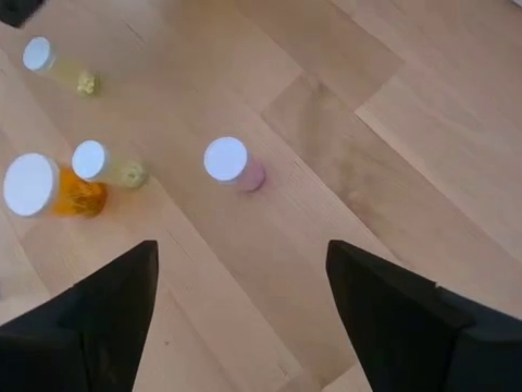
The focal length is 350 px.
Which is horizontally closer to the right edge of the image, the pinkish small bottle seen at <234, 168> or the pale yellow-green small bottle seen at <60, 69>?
The pinkish small bottle
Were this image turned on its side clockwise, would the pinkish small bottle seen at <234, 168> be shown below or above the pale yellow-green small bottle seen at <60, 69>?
Below
